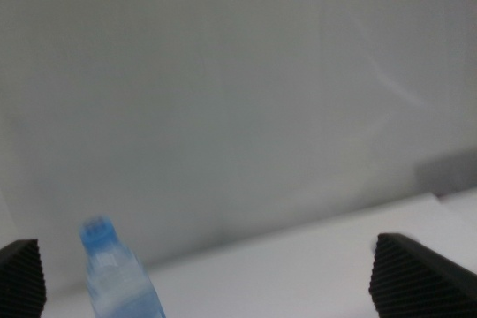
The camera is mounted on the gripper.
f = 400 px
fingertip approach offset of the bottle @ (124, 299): 20.6 cm
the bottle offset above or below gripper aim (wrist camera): down 17.9 cm
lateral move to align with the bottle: left 7.1 cm
